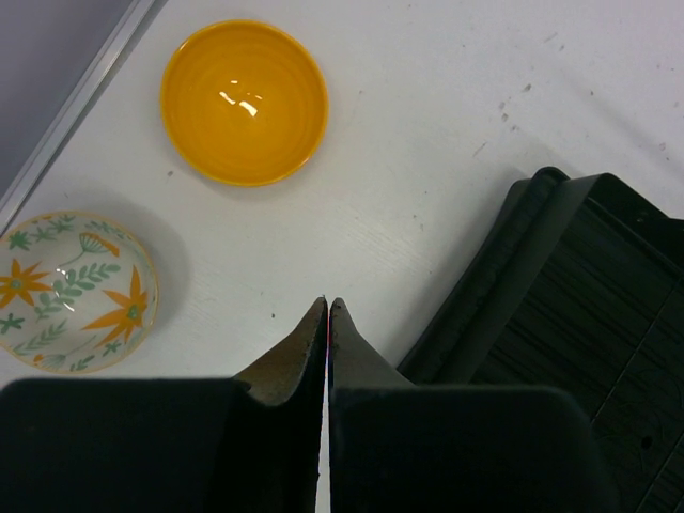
- How much distance separates the camera from the surface at (291, 290)?
(A) 38.1 centimeters
(B) 14.2 centimeters
(C) 23.2 centimeters
(D) 8.7 centimeters
- (A)
- How much distance separates the camera from the white floral bowl at (75, 291)?
(A) 65.1 centimeters
(B) 18.5 centimeters
(C) 34.7 centimeters
- (C)
- How much distance separates the camera from the yellow-orange bowl at (244, 102)?
(A) 34.5 centimeters
(B) 22.9 centimeters
(C) 15.3 centimeters
(D) 51.8 centimeters
- (A)
- How much distance separates the camera from the surface at (48, 201)?
(A) 34.5 centimeters
(B) 19.8 centimeters
(C) 11.3 centimeters
(D) 6.5 centimeters
- (A)
- How much distance separates the camera from the surface at (608, 408)?
(A) 70.7 centimeters
(B) 41.4 centimeters
(C) 24.3 centimeters
- (B)
- How much distance separates the camera from the surface at (149, 20)?
(A) 72.9 centimeters
(B) 16.5 centimeters
(C) 34.7 centimeters
- (C)
- How much larger is the depth of the surface at (663, 188) than that of the surface at (139, 144)?
(A) 8.2 centimeters
(B) 17.8 centimeters
(C) 3.8 centimeters
- (A)
